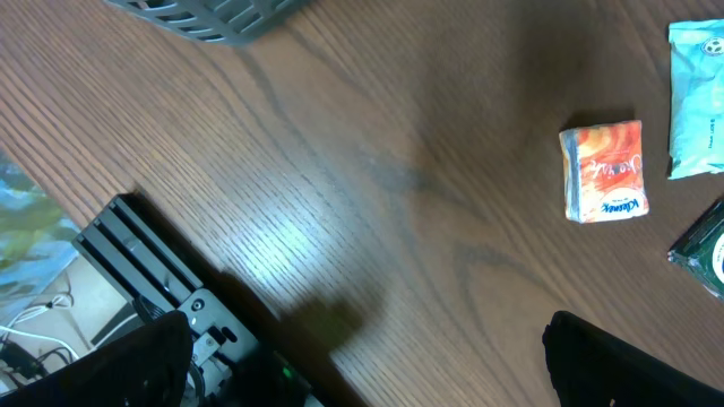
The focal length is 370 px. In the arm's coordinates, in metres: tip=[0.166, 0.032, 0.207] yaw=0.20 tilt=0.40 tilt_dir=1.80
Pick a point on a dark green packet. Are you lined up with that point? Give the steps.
Dark green packet: pixel (697, 249)
Going straight down, the gripper lands at: (367, 230)
Offset right in the picture ≈ 0.260 m
Offset up in the picture ≈ -0.009 m
Picture right, in the arm's axes = (cos(yaw), sin(yaw)) = (cos(0.20), sin(0.20)) = (0.980, 0.199)
Picture up, in the arm's axes = (-sin(yaw), cos(yaw)) = (-0.199, 0.980)
Move = offset right × picture right + offset up × picture up = 0.260 × (0.980, 0.199) + (-0.009) × (-0.199, 0.980) = (0.257, 0.043) m
New position = tip + move = (0.166, 0.032) + (0.257, 0.043) = (0.423, 0.075) m
Distance to move = √(0.257² + 0.043²) = 0.261 m
Lined up (within 0.02 m)? 0.261 ≥ 0.02, so no
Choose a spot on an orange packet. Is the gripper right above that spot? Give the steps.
Orange packet: pixel (602, 147)
Going straight down, the gripper lands at: (367, 230)
Offset right in the picture ≈ 0.173 m
Offset up in the picture ≈ 0.069 m
Picture right, in the arm's axes = (cos(yaw), sin(yaw)) = (cos(0.20), sin(0.20)) = (0.980, 0.199)
Picture up, in the arm's axes = (-sin(yaw), cos(yaw)) = (-0.199, 0.980)
Move = offset right × picture right + offset up × picture up = 0.173 × (0.980, 0.199) + 0.069 × (-0.199, 0.980) = (0.156, 0.102) m
New position = tip + move = (0.166, 0.032) + (0.156, 0.102) = (0.322, 0.134) m
Distance to move = √(0.156² + 0.102²) = 0.186 m
Lined up (within 0.02 m)? 0.186 ≥ 0.02, so no
